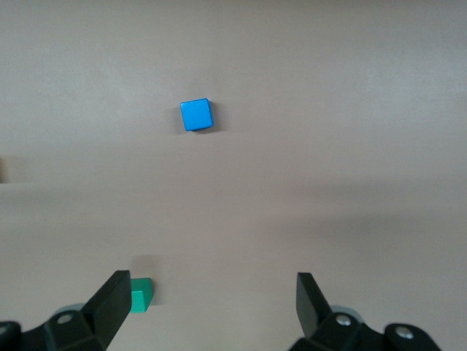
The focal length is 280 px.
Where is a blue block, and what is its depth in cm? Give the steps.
Pixel: (197, 116)
Edge pixels: (193, 100), (199, 128)
Apparent size = sqrt((199 - 193)^2 + (128 - 100)^2) = 29 px
Physical size ≈ 5.0 cm
Depth = focal length * physical size / apparent size = 280 * 5.0 / 29 = 48.3 cm
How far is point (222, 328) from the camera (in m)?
0.625
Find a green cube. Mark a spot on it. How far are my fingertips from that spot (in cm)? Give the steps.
Where the fingertips would meet: at (216, 279), depth ≈ 16.4 cm
Green cube: at (141, 285), depth ≈ 58.3 cm
Forward = object depth - fingertip depth = 58.3 - 16.4 = 41.9 cm
Right of the fingertips ≈ -18.3 cm
Down from the fingertips ≈ 16.6 cm
Total distance = sqrt(forward^2 + right^2 + down^2) = sqrt(41.9^2 + (-18.3)^2 + 16.6^2) = 48.6 cm
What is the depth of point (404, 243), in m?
0.587
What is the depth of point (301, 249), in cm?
59.0
